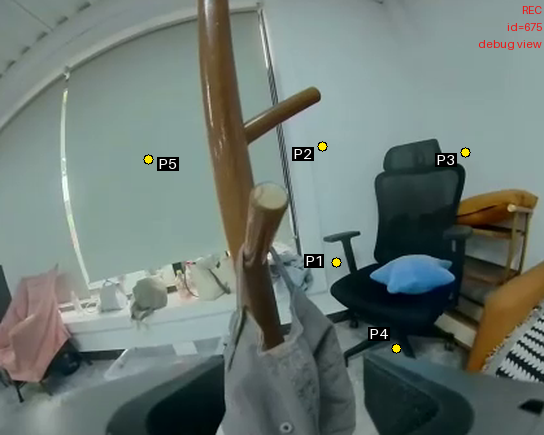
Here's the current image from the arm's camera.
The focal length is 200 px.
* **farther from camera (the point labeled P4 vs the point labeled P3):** the point labeled P3
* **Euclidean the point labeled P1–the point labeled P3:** 120.4 cm
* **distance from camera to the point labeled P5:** 140.7 cm
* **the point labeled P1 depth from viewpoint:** 126.7 cm
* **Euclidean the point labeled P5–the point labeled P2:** 125.7 cm
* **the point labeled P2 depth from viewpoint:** 123.7 cm
